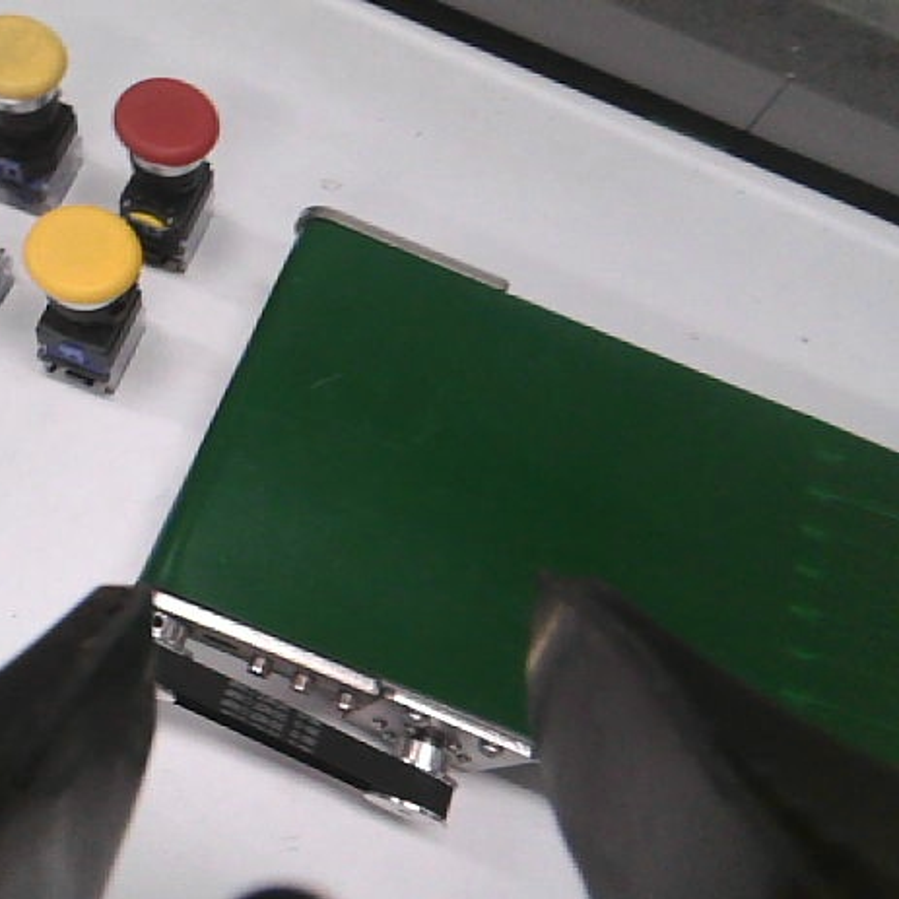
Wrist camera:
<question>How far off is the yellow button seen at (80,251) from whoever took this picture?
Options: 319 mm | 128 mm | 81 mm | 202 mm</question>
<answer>319 mm</answer>
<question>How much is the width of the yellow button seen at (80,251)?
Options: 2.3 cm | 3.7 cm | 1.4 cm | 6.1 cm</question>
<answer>3.7 cm</answer>
